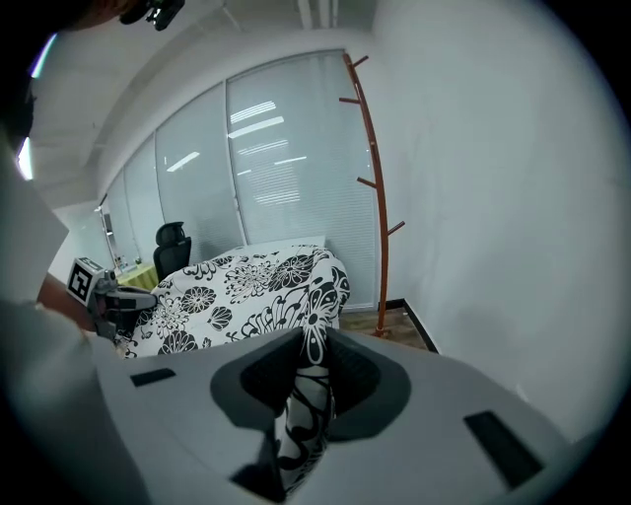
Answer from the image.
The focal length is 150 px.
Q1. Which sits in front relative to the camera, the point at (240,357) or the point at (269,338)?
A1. the point at (240,357)

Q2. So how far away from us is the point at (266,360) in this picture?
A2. about 2.6 inches

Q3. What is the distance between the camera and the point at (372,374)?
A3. about 2.4 inches

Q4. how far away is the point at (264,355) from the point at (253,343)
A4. about 0.5 inches

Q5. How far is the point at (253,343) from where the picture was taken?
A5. about 3.0 inches

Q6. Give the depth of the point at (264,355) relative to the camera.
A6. about 2.6 inches

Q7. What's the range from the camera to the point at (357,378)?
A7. about 2.6 inches

